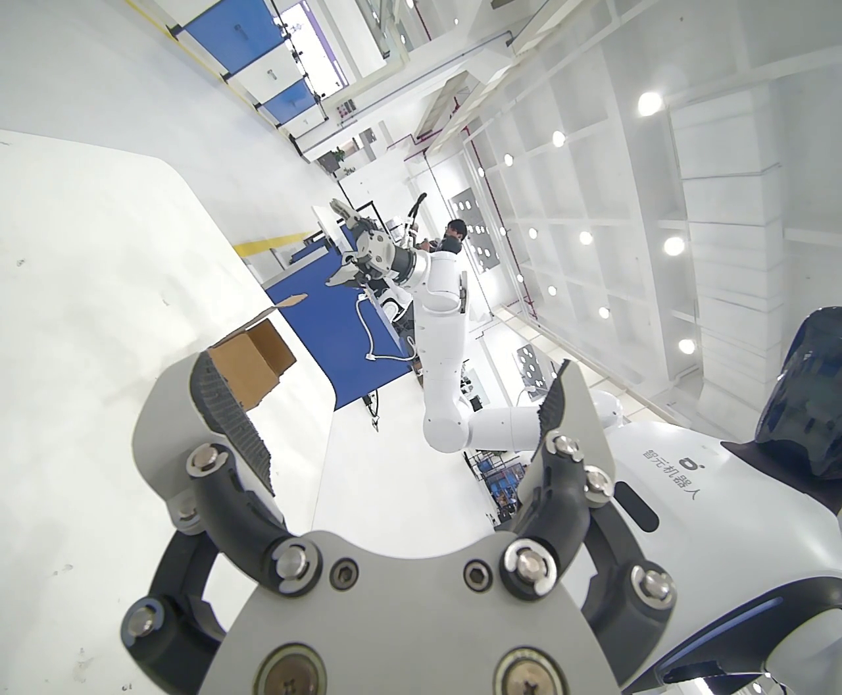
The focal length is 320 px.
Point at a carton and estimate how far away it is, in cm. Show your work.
Location: (252, 366)
Opposite edges: (235, 332), (272, 389)
Apparent size = √((272 - 235)² + (389 - 332)²) = 68 px
True size ≈ 7.5 cm
Distance = focal length · true size / apparent size = 320 · 7.5 / 68 = 35.3 cm
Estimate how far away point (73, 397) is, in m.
0.250
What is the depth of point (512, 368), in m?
6.335
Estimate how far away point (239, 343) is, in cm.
34.2
